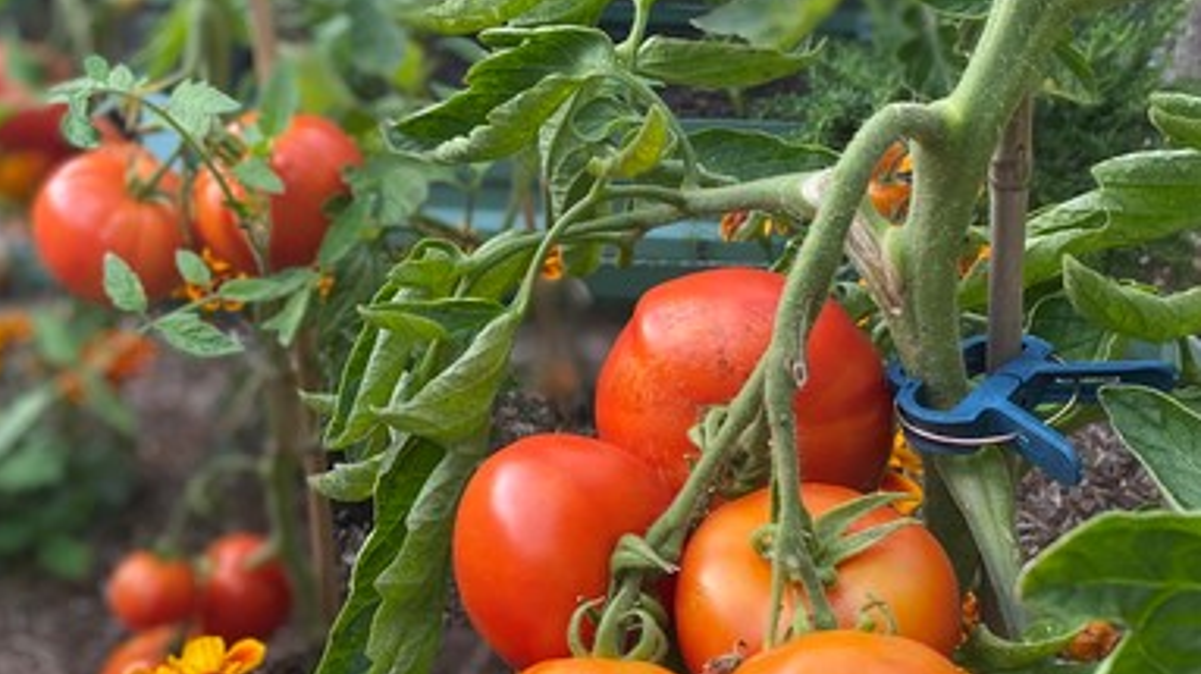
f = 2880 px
**Question:** The blue plant clip near column 1020, row 402 and the surface at column 766, row 619: distance in millimeters?
**Answer:** 102

**Question:** Please compute the straight-line distance between the cluster of tomatoes near column 747, row 669 and the surface at column 863, row 427. In millimeters, please.
**Answer:** 96

**Question:** I want to know how far the surface at column 769, row 619 is from the surface at column 1177, row 612. In millimeters, please.
**Answer:** 90

**Question:** How far back from the lens is the blue plant clip near column 1020, row 402 in millimeters?
**Answer:** 715

**Question:** Estimate depth: the cluster of tomatoes near column 747, row 669. In millimeters, please.
**Answer:** 641

